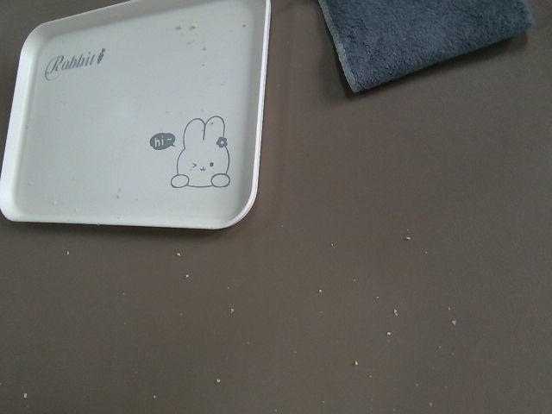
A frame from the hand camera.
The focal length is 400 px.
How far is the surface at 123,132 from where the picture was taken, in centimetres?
38.5 cm
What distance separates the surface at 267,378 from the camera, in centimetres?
29.7 cm
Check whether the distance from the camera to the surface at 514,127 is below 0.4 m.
yes
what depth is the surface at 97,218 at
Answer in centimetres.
37.5 cm
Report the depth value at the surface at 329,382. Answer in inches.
11.0 in
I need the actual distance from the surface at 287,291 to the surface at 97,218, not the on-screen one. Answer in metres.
0.199 m
